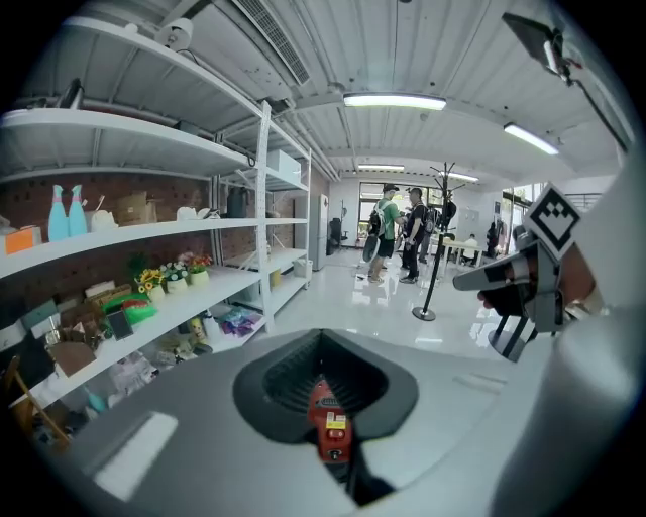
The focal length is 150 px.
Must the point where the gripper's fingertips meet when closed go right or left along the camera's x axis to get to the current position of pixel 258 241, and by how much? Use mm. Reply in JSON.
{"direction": "left", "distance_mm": 461}

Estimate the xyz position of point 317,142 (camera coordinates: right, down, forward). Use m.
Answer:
(-0.111, -2.635, 2.922)

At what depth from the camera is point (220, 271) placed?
3.551 ft

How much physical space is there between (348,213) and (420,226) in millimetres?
3230

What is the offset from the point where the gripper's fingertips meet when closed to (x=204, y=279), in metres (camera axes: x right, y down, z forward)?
(-0.774, 0.069, 0.735)

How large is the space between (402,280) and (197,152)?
9.729 feet

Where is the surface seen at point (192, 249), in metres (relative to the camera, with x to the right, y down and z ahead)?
(-1.094, -0.089, 1.056)

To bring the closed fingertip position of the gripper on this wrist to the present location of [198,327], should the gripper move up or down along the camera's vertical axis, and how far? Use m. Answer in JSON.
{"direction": "down", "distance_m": 0.381}

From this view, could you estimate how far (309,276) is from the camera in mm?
2169

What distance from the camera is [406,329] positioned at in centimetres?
130.6

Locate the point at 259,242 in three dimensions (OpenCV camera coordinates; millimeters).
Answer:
(-449, -127, 1048)

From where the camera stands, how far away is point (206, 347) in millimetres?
762

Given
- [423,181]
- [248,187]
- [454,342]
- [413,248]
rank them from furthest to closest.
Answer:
[423,181] > [413,248] > [248,187] > [454,342]

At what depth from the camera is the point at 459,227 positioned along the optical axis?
4.068m

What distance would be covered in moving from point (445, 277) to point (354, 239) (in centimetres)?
317.0

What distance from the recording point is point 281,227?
2470 mm

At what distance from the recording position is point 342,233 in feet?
17.699

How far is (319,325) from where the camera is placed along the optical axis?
1391 millimetres

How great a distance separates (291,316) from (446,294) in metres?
2.332

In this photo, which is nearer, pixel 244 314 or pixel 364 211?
pixel 244 314

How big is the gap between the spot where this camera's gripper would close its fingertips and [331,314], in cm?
156.0

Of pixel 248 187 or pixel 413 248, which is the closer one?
pixel 248 187

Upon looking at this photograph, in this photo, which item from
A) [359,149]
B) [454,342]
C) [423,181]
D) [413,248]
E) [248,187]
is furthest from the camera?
[423,181]

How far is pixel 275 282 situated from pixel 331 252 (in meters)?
2.849

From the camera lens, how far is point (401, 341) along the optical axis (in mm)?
1156

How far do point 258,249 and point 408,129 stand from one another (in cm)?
321.5
